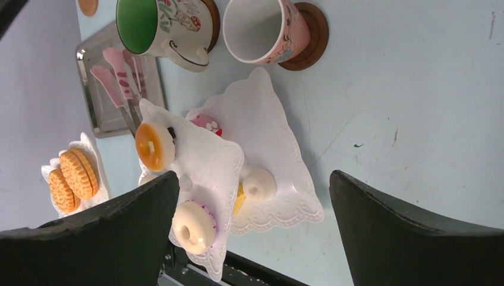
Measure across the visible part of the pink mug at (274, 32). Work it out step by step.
Real size ≈ 10.7 cm
Edges: (223, 32), (309, 32)
Size in the image = 309 - 223 = 86 px
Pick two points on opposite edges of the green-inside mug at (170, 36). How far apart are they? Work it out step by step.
Real size ≈ 14.1 cm
Edges: (119, 36), (211, 36)
Size in the image = 211 - 119 = 92 px
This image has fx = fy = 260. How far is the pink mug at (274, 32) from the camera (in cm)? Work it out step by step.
Depth = focal length × real size / size in the image = 260 × 10.7 / 86 = 32.3 cm
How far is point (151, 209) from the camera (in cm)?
10.9
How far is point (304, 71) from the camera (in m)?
0.367
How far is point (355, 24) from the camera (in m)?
0.319
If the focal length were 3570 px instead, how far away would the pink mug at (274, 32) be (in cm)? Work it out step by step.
Depth = focal length × real size / size in the image = 3570 × 10.7 / 86 = 444.2 cm
